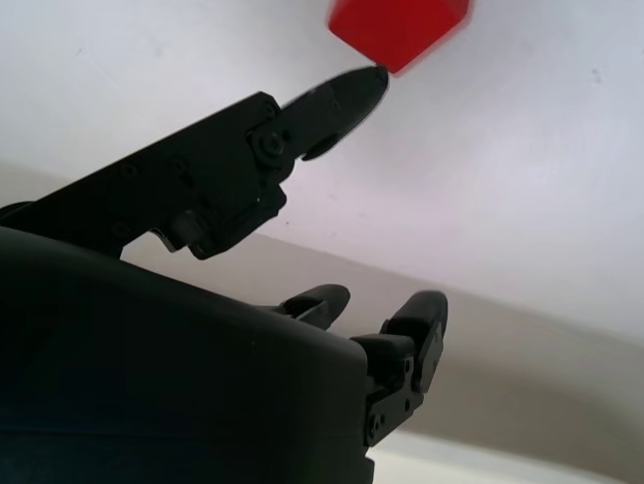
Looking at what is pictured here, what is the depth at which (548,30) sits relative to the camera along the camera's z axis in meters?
0.22

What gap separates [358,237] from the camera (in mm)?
597

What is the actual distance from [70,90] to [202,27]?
0.20m

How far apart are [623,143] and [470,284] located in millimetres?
407

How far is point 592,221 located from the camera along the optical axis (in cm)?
39.7

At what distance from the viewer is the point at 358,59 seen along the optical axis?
27.8cm

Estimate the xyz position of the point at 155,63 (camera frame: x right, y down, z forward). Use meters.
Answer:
(-0.136, -0.146, 0.334)

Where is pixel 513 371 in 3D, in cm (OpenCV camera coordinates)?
(41.5, 28.1, 86.4)

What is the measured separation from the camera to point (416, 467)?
73.7 cm

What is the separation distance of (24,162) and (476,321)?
829 mm

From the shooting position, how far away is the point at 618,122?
10.65 inches

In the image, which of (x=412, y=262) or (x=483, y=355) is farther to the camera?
(x=483, y=355)

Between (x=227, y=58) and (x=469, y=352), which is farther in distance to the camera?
(x=469, y=352)

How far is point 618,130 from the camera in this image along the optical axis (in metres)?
0.28

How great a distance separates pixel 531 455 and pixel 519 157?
703 millimetres

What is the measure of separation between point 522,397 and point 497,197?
24.70 inches

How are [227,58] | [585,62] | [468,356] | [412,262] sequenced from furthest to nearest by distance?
[468,356] → [412,262] → [227,58] → [585,62]

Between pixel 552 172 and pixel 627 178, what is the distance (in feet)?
0.18

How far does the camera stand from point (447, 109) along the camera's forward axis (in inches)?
11.92

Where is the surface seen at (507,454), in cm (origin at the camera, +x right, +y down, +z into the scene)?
(35.6, 40.9, 76.3)

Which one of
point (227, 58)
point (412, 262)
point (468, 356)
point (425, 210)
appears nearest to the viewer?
point (227, 58)

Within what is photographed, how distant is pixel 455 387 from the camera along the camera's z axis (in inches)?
31.27

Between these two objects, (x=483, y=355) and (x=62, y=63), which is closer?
(x=62, y=63)
